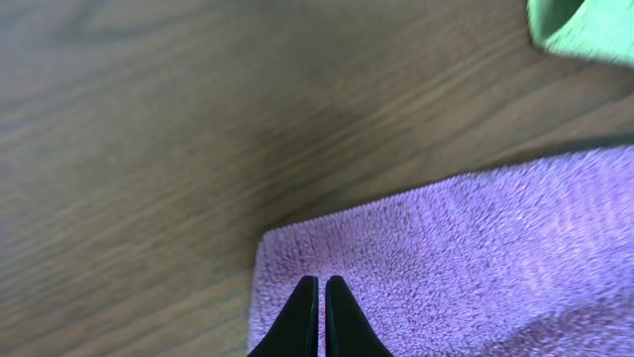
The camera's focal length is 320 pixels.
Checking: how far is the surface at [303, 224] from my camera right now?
approximately 17.2 cm
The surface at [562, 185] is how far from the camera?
approximately 16.2 cm
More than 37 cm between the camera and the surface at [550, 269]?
no
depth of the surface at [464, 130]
approximately 18.2 cm
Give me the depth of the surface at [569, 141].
approximately 17.8 cm
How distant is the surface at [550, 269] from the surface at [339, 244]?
approximately 10.2 cm
